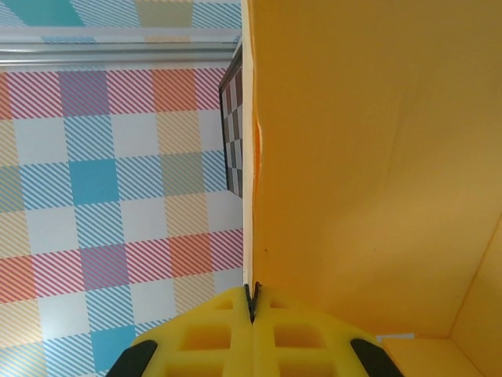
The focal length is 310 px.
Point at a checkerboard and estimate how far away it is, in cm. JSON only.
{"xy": [230, 86], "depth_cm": 42.1}
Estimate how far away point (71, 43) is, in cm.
55.9
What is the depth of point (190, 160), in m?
0.648
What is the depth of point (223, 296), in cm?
8.2
